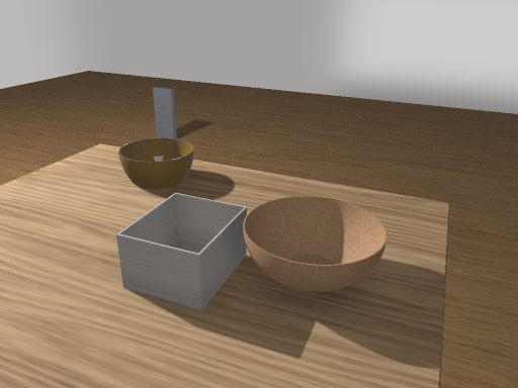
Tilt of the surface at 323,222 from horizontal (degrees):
58
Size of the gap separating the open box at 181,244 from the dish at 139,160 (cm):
18.2
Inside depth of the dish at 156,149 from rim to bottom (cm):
5.8
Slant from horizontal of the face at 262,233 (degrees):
56
